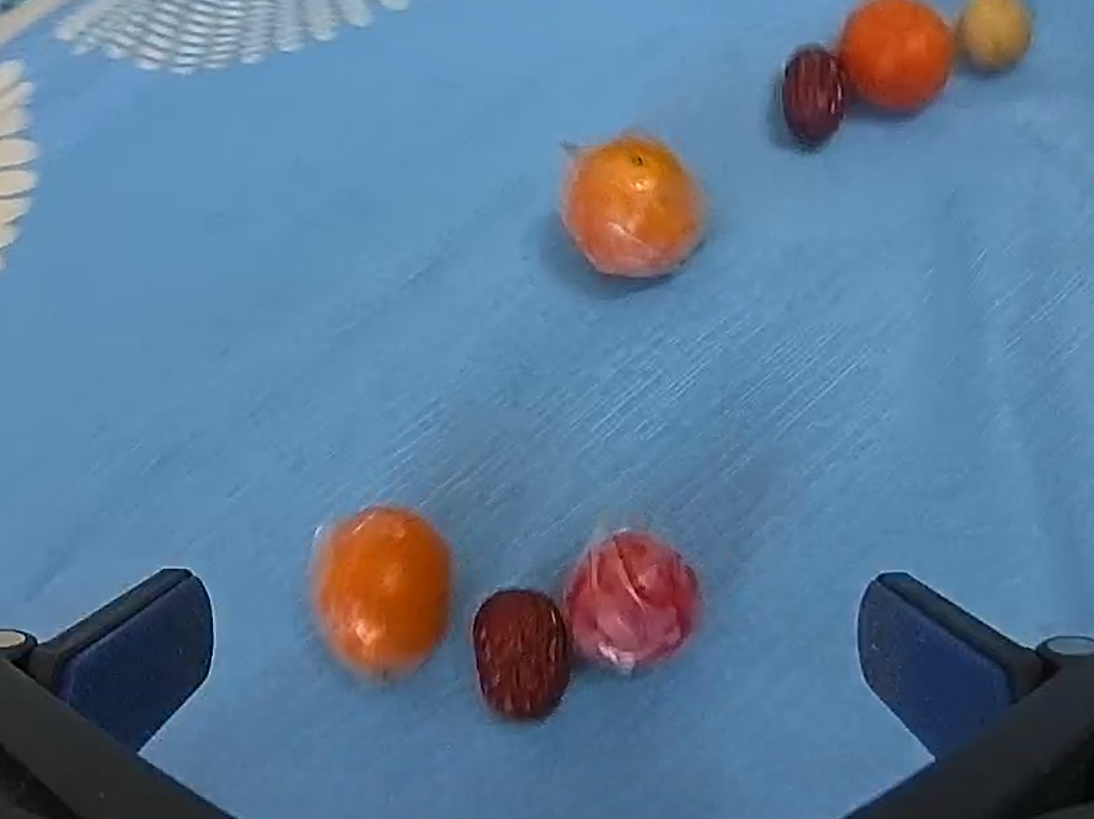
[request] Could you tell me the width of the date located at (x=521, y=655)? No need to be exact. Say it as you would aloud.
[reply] Two centimetres.
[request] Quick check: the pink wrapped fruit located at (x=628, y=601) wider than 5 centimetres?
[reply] Nope.
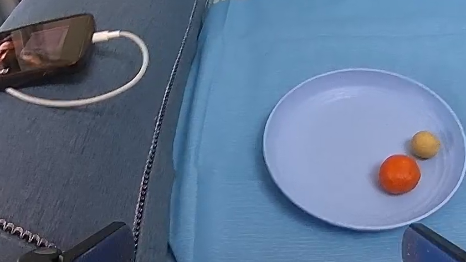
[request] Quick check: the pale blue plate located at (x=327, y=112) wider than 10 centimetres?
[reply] Yep.
